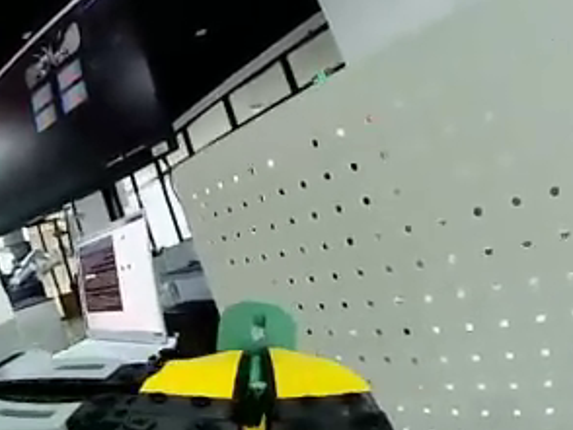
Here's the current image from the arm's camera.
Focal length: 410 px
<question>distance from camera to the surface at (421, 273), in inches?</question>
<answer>10.7 in</answer>
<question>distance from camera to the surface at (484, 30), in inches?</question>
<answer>7.7 in</answer>
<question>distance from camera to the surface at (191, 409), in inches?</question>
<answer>3.0 in</answer>
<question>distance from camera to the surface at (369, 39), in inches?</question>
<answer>103.9 in</answer>
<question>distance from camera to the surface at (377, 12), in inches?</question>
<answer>100.1 in</answer>
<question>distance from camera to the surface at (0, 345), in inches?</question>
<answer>5.8 in</answer>
